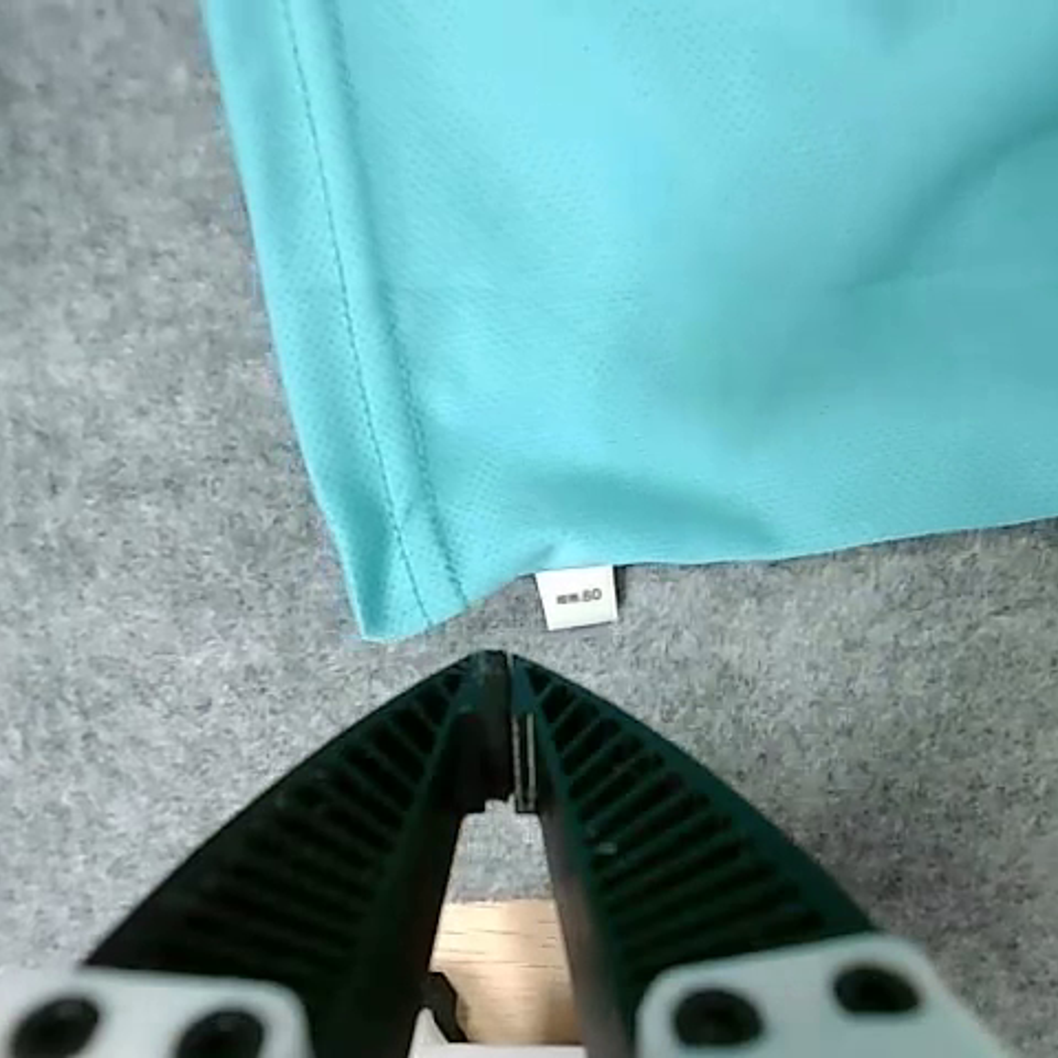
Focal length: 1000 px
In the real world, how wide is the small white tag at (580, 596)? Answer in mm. Maybe 14 mm.
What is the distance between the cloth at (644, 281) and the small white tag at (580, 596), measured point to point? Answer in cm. Approximately 6.1 cm.
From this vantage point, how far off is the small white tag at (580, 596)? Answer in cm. The depth is 19.3 cm.
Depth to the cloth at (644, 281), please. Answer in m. Approximately 0.169 m.
